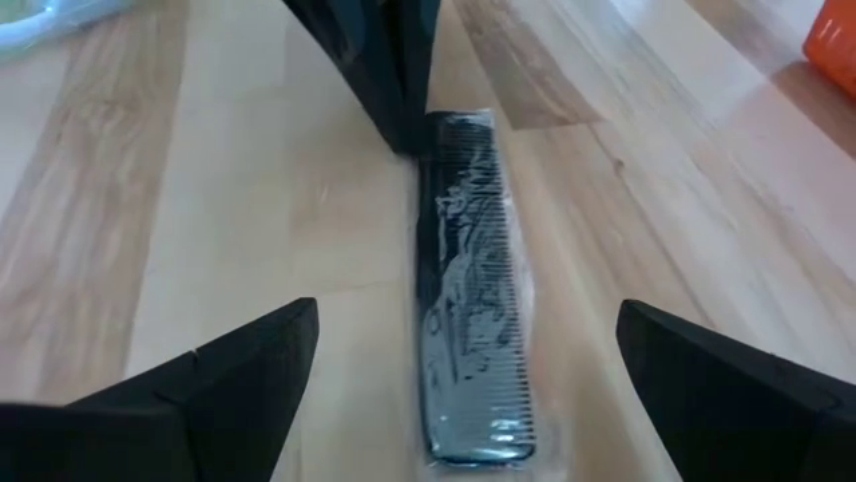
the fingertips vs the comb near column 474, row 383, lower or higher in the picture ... higher
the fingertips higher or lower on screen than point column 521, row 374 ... higher
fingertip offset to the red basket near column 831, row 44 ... right: 17.3 cm, up: 7.0 cm, forward: 12.1 cm
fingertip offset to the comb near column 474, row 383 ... right: 0.2 cm, down: 1.9 cm, back: 0.2 cm
